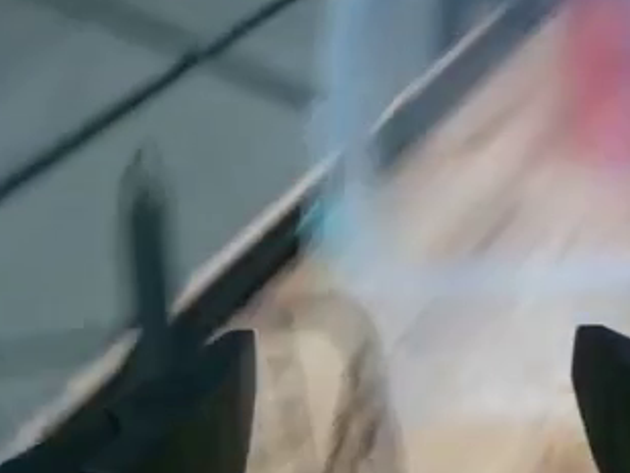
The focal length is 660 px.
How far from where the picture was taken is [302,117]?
1.967m

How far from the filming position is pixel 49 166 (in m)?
1.965

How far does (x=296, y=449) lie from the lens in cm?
35.4

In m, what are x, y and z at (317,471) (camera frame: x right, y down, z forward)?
(0.002, 0.123, 0.343)

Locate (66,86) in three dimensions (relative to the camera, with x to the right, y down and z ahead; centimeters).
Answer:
(-81.0, -49.2, 223.4)

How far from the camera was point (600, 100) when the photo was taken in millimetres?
515

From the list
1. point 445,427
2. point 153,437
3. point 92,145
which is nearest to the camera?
point 153,437

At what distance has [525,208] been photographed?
0.450 m

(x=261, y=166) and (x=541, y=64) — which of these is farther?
(x=261, y=166)

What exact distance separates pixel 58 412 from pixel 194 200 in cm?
144.2

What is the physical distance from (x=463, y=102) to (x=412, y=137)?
0.203ft

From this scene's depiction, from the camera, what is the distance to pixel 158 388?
8.3cm

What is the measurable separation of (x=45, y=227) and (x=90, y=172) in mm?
215

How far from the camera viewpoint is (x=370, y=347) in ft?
1.283

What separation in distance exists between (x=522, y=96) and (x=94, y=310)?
1.286m

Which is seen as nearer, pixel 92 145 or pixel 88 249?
pixel 88 249

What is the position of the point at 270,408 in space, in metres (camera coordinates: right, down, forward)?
(-0.024, 0.097, 0.373)

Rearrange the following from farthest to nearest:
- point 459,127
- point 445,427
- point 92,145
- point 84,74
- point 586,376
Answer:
point 84,74
point 92,145
point 459,127
point 445,427
point 586,376

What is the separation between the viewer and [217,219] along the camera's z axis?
68.09 inches

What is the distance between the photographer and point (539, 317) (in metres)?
0.390

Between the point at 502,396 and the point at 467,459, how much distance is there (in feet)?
0.138

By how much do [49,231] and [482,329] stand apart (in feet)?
5.259

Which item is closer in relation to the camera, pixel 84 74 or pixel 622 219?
pixel 622 219
